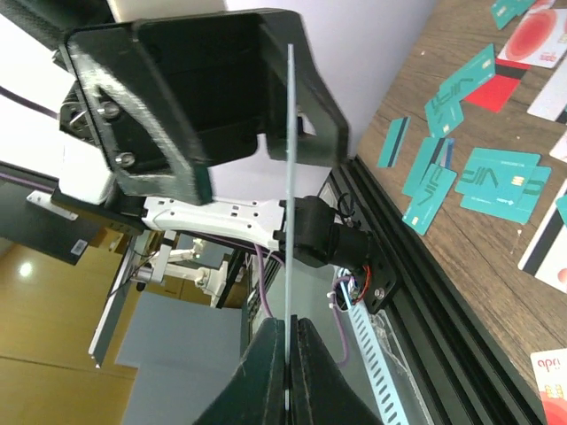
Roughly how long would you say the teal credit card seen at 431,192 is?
0.086m
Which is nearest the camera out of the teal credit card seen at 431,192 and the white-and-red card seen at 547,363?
the white-and-red card
